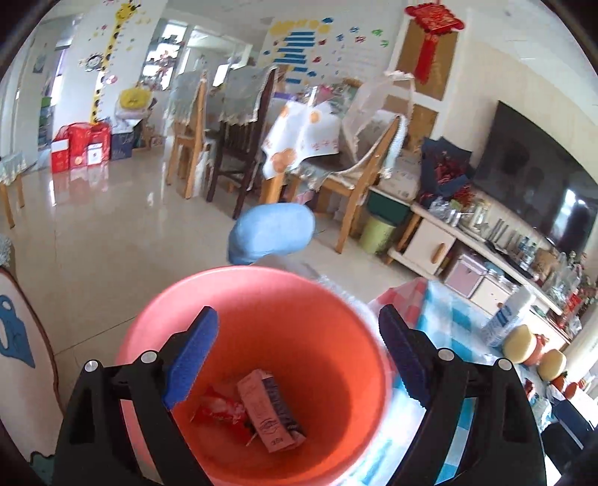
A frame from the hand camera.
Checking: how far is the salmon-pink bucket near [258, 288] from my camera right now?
9.4 inches
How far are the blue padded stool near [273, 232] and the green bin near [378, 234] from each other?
45.2 inches
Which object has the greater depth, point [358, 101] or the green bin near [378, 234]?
the green bin near [378, 234]
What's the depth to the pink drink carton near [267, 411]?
10.0 inches
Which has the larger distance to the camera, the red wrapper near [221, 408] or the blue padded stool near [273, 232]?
the blue padded stool
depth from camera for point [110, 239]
35.0 inches
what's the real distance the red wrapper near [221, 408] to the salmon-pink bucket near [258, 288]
8.3 inches
